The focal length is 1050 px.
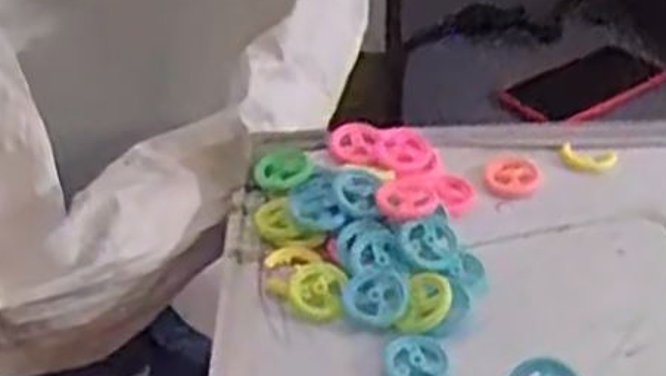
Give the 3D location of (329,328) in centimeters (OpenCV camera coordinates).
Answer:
(-0.1, 6.3, 47.9)

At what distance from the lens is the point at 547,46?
1.09 m

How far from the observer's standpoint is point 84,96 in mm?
943

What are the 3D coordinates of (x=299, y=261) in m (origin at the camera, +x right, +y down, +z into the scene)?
(-0.016, 0.035, 0.507)

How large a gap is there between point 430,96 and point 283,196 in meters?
0.55

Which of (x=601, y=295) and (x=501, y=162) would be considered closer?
(x=601, y=295)

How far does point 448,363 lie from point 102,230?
0.593 ft

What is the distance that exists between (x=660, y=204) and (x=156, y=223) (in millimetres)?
260

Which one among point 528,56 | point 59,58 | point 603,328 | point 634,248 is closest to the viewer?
point 603,328

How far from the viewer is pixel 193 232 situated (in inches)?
21.38

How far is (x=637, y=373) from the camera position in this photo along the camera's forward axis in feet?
1.48

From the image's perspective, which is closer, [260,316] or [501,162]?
[260,316]

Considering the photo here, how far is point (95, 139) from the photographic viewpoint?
1011 millimetres

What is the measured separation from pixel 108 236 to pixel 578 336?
22.6 centimetres

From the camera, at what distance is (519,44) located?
108.2 centimetres

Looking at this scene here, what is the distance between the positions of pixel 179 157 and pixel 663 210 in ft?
0.90

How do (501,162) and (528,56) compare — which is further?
(528,56)

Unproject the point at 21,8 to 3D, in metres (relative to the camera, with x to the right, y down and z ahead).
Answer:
(-0.237, -0.138, 0.813)

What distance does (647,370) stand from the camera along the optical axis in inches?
17.84

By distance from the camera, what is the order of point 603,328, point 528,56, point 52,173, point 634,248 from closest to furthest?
point 603,328 → point 634,248 → point 52,173 → point 528,56

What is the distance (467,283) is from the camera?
497 millimetres

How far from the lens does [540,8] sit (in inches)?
42.41

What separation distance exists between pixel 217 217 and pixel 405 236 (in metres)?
0.11
